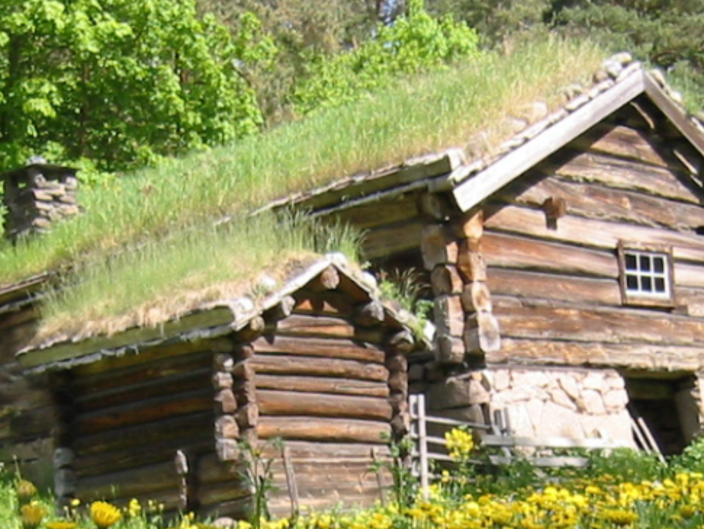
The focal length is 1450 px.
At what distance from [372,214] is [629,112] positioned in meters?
4.06

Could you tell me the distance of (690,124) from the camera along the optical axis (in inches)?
709

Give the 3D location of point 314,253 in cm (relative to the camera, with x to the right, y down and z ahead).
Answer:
(-33, -10, 1276)

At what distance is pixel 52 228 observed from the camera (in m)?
18.1

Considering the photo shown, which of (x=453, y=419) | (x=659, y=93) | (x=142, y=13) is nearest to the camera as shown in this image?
(x=453, y=419)

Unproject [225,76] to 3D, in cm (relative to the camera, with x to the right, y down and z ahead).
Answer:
(-274, -408, 3138)

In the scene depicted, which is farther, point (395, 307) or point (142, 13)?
point (142, 13)

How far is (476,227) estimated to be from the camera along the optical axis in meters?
15.4

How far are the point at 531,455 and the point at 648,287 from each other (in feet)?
13.6

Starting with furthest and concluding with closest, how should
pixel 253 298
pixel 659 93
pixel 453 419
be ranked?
pixel 659 93 > pixel 453 419 > pixel 253 298

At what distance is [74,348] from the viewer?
12.7 metres

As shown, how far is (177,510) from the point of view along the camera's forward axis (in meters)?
12.3

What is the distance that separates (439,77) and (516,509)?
46.2 feet

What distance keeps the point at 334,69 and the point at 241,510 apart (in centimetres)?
2621

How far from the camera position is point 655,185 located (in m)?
18.2

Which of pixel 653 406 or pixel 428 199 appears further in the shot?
pixel 653 406

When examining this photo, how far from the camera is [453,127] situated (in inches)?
608

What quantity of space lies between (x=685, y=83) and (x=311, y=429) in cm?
2999

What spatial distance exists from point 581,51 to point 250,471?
14.3 meters

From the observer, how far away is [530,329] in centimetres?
1601

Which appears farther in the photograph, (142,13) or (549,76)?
(142,13)

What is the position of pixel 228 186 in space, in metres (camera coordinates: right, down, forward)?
(-1.44, -0.90, 16.84)

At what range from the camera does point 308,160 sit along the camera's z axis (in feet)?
53.4
